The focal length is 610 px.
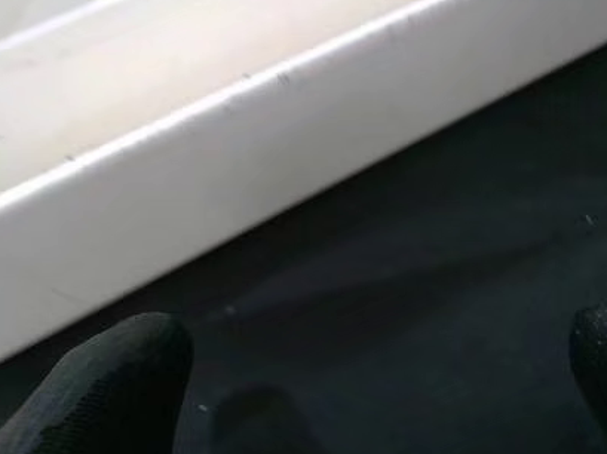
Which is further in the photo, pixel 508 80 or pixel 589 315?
pixel 508 80

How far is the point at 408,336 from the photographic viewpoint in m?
0.119

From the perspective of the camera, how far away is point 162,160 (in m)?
0.104

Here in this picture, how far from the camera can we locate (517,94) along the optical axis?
0.467 feet

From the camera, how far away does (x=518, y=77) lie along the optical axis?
0.134 meters

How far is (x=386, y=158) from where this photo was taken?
0.138 m

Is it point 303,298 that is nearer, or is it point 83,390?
point 83,390

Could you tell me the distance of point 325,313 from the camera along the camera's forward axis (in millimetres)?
122

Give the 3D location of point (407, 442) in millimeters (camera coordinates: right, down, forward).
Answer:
(19, 39, 106)

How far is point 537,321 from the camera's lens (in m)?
0.117

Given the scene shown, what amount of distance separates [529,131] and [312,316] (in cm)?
6.9

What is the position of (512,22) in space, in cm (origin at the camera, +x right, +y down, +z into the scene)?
(4.3, -4.2, 12.3)

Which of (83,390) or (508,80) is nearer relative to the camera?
(83,390)

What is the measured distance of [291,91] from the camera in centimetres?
10.7

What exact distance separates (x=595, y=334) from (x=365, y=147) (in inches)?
2.32

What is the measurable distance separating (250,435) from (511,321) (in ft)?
0.185

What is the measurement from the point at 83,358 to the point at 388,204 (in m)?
0.074

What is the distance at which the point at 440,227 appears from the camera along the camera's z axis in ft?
0.432

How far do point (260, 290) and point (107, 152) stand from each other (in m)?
0.041

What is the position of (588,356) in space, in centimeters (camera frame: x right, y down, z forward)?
(4.4, 2.0, 9.0)

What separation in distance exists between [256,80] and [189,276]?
43 millimetres
